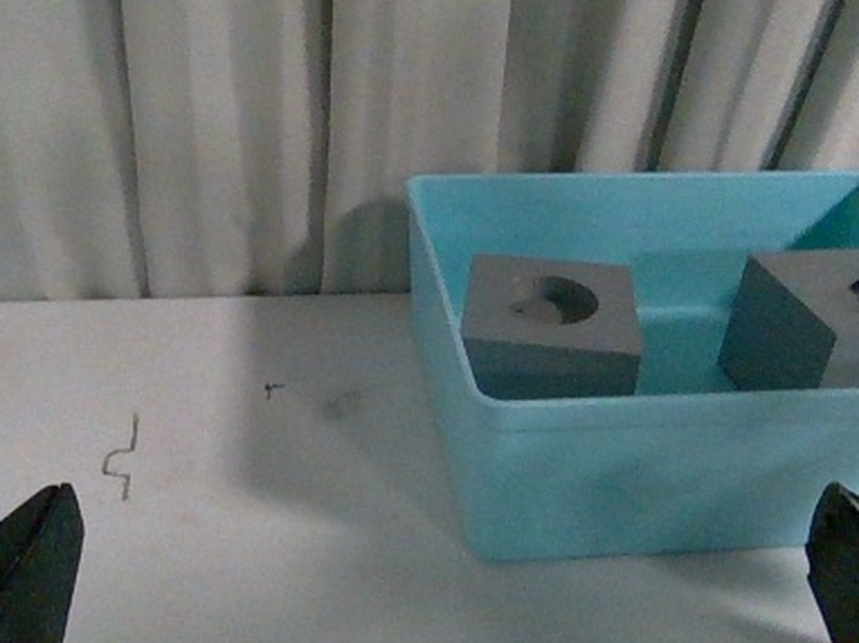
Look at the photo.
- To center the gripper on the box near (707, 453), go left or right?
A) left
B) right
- B
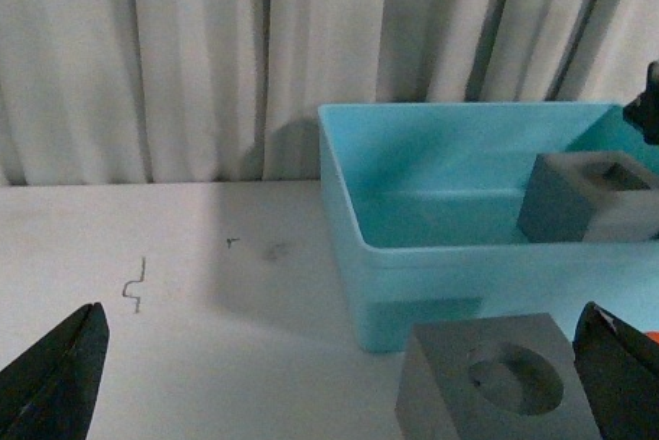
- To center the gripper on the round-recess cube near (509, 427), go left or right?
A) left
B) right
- B
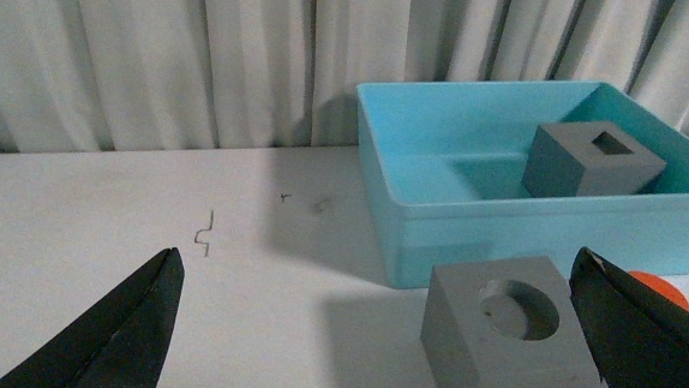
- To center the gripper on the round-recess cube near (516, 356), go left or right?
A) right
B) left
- A
